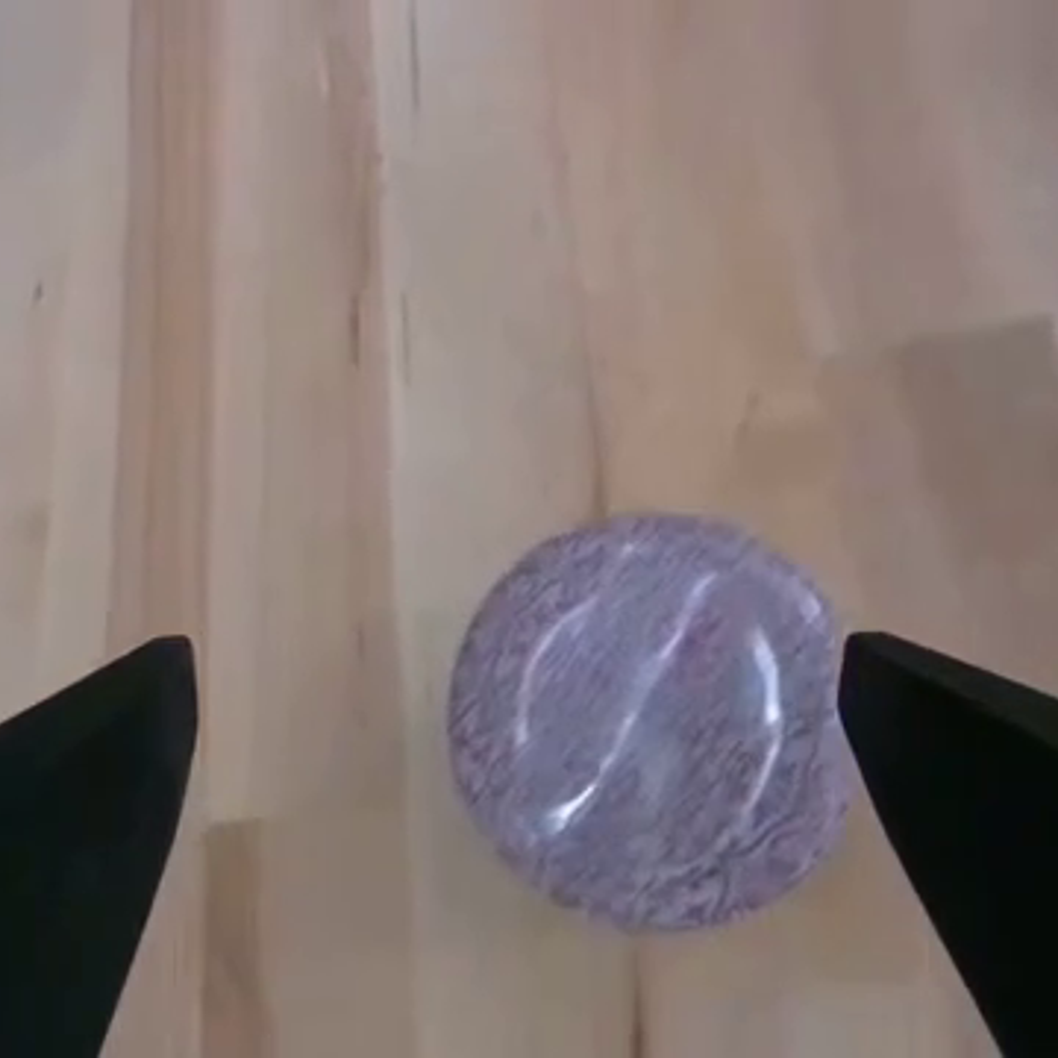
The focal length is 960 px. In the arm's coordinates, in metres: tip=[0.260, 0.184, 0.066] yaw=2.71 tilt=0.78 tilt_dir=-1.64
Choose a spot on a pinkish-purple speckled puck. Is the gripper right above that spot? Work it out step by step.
Pinkish-purple speckled puck: at (650, 721)
Where the gripper would land: (611, 731)
Gap right in the image ≈ 0.006 m
Gap up in the image ≈ 0.002 m
Image right, in the arm's axes = (cos(yaw), sin(yaw)) = (cos(2.71), sin(2.71)) = (-0.908, 0.418)
Image up, in the arm's axes = (-sin(yaw), cos(yaw)) = (-0.418, -0.908)
Move = gap right · image right + gap up · image up = 0.006 · (-0.908, 0.418) + 0.002 · (-0.418, -0.908) = (-0.006, 0.001) m
Goal = tip + move = (0.260, 0.184) + (-0.006, 0.001) = (0.254, 0.185) m
Length of the move = √((-0.006)² + 0.001²) = 0.006 m
Lined up (within 0.02 m)? 0.006 < 0.02, so yes
